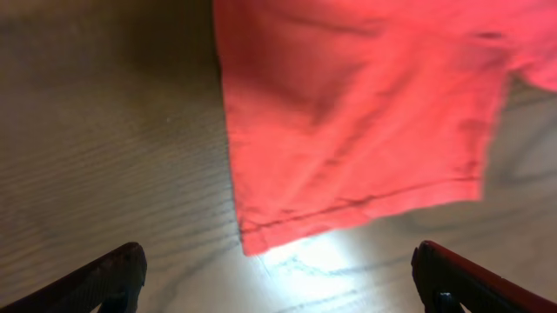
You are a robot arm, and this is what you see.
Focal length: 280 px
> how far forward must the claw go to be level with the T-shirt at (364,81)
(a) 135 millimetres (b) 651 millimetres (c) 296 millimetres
(a) 135 millimetres
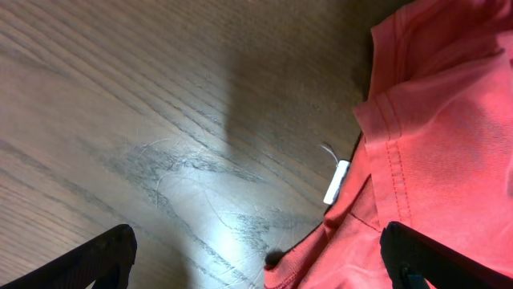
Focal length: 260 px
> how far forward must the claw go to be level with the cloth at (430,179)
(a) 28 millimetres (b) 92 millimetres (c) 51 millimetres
(c) 51 millimetres
